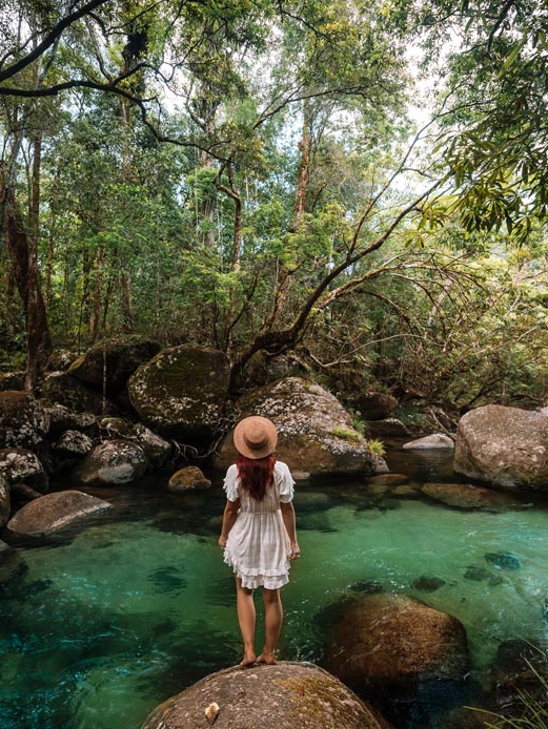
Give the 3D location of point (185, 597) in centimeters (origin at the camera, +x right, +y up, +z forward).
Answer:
(-101, -267, 510)

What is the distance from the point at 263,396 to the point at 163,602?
665 cm

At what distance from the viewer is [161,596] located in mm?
5121

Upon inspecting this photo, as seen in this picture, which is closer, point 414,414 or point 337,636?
point 337,636

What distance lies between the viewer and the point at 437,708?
10.9 feet

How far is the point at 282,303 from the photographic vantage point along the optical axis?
12.4 metres

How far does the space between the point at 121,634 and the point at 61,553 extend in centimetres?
223

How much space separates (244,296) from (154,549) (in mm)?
7859

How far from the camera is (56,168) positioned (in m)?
11.8

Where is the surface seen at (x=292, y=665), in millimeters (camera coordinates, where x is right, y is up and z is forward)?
(122, -1953, 2903)

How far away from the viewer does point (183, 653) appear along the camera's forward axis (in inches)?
159

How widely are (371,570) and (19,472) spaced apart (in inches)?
241

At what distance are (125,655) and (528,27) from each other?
594 centimetres

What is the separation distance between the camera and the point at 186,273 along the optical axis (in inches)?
439

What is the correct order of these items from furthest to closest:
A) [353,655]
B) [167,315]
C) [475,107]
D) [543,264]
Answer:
[543,264]
[167,315]
[475,107]
[353,655]

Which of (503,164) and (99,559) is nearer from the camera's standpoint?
(503,164)

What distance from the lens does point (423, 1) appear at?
24.3 ft

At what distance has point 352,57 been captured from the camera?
419 inches

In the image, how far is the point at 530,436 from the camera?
893cm

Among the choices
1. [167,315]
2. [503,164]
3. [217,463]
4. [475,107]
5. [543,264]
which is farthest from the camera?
[543,264]

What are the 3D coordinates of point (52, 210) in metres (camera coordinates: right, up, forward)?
(-5.52, 3.84, 10.91)

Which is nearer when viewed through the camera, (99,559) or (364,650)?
(364,650)

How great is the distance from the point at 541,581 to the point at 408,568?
4.96 ft
